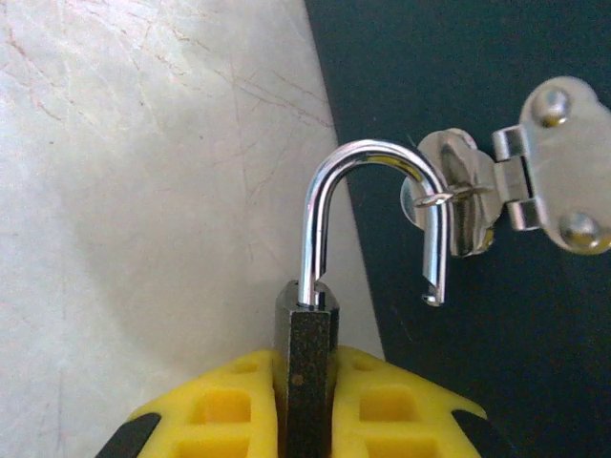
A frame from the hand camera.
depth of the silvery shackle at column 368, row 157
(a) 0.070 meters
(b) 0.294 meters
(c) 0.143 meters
a
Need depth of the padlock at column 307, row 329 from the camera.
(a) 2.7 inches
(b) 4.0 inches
a
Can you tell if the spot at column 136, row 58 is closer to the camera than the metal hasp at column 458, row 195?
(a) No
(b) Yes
a
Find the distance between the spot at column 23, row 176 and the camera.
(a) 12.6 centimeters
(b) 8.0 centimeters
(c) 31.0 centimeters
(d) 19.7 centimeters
b
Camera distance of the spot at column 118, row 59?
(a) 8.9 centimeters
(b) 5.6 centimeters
a
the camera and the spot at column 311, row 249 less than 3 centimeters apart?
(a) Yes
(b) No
b
